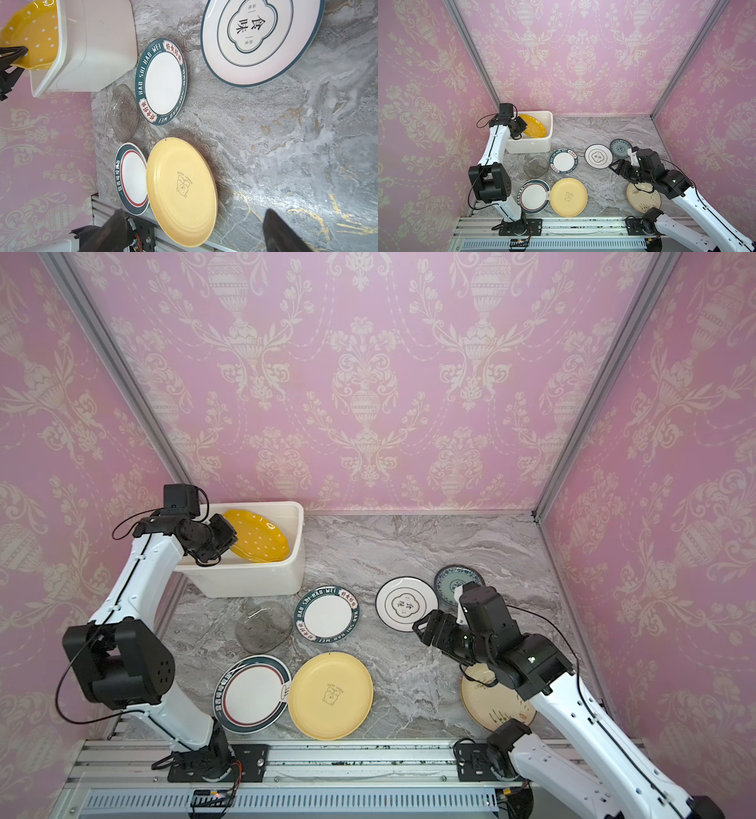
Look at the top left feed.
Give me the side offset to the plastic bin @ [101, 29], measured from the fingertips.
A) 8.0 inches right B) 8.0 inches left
B

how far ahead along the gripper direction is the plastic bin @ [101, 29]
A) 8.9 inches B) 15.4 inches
B

